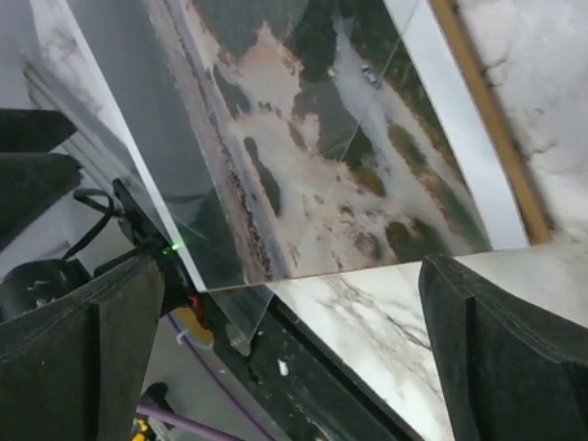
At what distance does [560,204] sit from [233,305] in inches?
10.75

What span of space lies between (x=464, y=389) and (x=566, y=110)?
0.097m

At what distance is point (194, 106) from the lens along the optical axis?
12.17 inches

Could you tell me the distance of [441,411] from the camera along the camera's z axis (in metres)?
0.270

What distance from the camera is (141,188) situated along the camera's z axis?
43.6 centimetres

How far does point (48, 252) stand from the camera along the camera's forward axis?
0.705 m

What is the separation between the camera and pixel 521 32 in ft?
0.502

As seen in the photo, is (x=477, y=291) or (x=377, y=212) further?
(x=377, y=212)

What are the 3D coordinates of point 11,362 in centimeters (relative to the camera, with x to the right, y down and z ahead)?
(-4.1, 2.1, 7.5)

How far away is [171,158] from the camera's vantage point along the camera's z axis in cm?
36.1

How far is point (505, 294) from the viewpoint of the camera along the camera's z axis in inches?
4.15

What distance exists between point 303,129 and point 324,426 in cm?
24.0

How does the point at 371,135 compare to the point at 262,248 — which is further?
the point at 262,248

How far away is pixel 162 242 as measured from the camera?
1.419ft

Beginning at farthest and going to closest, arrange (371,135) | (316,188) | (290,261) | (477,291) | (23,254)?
1. (23,254)
2. (290,261)
3. (316,188)
4. (371,135)
5. (477,291)

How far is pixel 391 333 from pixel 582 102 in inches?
6.24

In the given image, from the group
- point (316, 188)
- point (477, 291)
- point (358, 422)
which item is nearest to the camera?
point (477, 291)

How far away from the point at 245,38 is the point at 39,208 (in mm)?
122

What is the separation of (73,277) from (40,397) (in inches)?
12.81

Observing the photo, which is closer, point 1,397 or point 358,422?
point 1,397

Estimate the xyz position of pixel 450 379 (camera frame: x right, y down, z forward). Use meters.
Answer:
(0.036, 0.037, 0.118)

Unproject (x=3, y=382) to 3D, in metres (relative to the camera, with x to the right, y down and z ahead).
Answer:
(-0.041, 0.023, 0.073)

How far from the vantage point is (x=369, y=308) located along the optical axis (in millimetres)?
276
